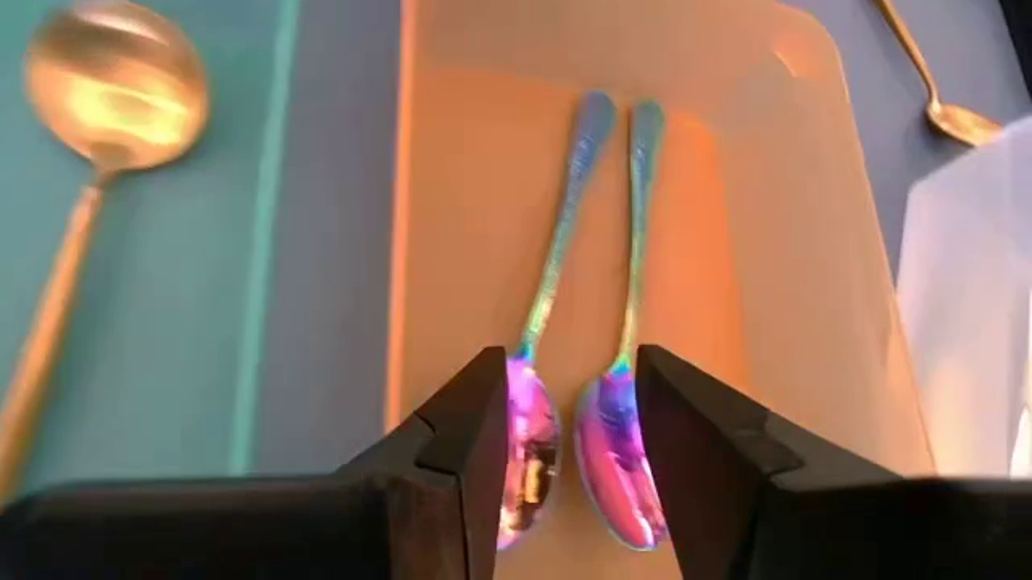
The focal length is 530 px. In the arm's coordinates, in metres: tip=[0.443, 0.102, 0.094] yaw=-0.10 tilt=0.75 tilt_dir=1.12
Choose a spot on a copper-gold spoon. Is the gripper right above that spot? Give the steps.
Copper-gold spoon: at (116, 81)
Spot straight below the gripper: (466, 419)
Offset right in the image ≈ -0.122 m
Offset up in the image ≈ 0.098 m
Image right, in the arm's axes = (cos(yaw), sin(yaw)) = (cos(-0.10), sin(-0.10)) = (0.995, -0.100)
Image up, in the arm's axes = (-sin(yaw), cos(yaw)) = (0.100, 0.995)
Move = offset right · image right + offset up · image up = -0.122 · (0.995, -0.100) + 0.098 · (0.100, 0.995) = (-0.112, 0.110) m
Target = tip + move = (0.443, 0.102) + (-0.112, 0.110) = (0.331, 0.212) m
Distance to move = √((-0.112)² + 0.110²) = 0.157 m
Lined up (within 0.02 m)? 0.157 ≥ 0.02, so no
